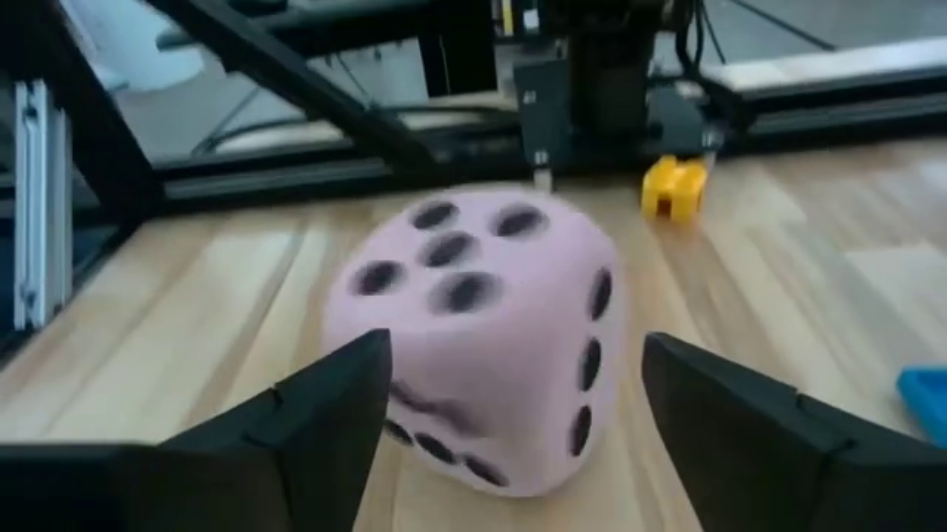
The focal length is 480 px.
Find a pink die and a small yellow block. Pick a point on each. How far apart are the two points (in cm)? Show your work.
Pink die: at (484, 274), depth ≈ 12.8 cm
Small yellow block: at (675, 178), depth ≈ 28.2 cm
Offset across the image ≈ 12.7 cm
Depth offset = 28.2 − 12.8 = 15.4 cm
Straight-line distance = √(offset across the image² + depth offset²) = √(12.7² + 15.4²) = 20.0 cm
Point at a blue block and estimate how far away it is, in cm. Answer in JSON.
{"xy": [922, 382], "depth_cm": 17.2}
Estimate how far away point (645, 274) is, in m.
0.251
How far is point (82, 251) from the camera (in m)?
0.340
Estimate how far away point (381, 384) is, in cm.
9.6
